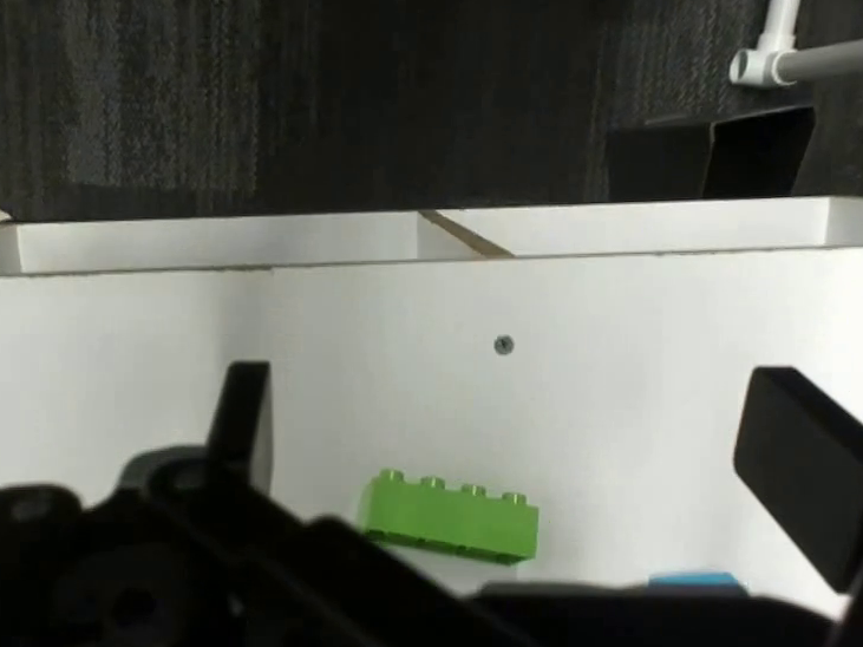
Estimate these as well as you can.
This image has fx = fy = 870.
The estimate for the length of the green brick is 6.6 cm.
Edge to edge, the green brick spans 2.6 cm.
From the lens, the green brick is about 31.5 cm away.
